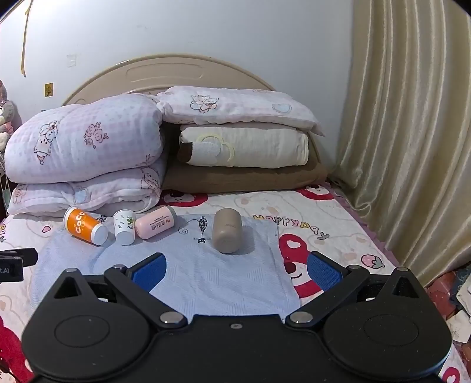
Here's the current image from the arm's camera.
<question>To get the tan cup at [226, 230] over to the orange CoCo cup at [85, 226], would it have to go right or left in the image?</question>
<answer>Left.</answer>
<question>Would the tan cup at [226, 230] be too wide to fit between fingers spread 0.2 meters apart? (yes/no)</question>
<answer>No.</answer>
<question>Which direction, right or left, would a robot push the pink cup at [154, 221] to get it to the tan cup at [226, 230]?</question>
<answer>Right.</answer>
